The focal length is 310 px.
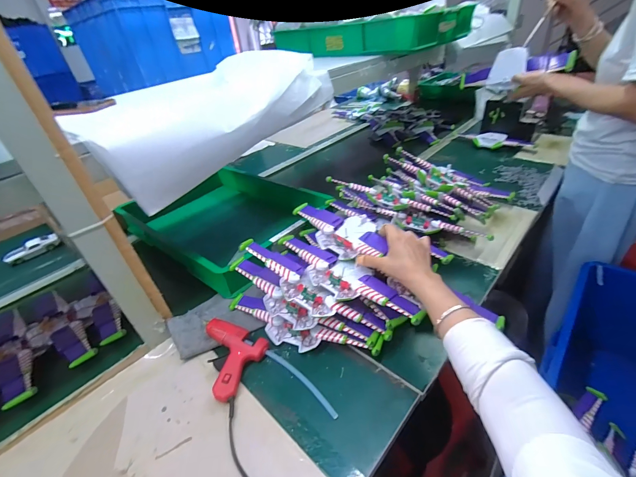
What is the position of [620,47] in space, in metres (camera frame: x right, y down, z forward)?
(0.649, -0.410, 0.665)

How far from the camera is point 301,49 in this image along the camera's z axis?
101.1 centimetres

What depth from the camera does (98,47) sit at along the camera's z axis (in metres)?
1.362

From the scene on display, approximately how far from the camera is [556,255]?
95.2cm

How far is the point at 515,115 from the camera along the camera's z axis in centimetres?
112.6

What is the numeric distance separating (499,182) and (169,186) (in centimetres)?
92.5

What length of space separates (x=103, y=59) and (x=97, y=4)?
28.4cm

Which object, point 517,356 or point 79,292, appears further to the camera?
point 79,292

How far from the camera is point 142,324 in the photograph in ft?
1.749

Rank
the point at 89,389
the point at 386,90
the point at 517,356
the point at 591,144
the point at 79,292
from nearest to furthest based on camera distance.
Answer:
the point at 517,356 < the point at 89,389 < the point at 79,292 < the point at 591,144 < the point at 386,90

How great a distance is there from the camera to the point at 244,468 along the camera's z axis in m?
0.396

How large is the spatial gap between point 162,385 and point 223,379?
0.112 metres

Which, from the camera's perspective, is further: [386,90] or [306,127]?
[386,90]

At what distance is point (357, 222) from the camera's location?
63.8 cm

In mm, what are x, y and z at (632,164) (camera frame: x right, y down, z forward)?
(733, -172, 723)

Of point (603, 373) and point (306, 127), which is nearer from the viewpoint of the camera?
point (603, 373)

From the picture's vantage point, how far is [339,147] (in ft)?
4.653

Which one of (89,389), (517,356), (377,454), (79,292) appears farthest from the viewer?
(79,292)

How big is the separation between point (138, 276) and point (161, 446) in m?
0.252

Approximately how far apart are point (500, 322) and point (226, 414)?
1.525 ft

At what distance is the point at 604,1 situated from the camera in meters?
0.802

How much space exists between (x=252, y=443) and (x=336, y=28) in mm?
1026

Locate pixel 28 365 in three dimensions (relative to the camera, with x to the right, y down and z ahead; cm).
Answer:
(-51.8, 22.7, 55.2)
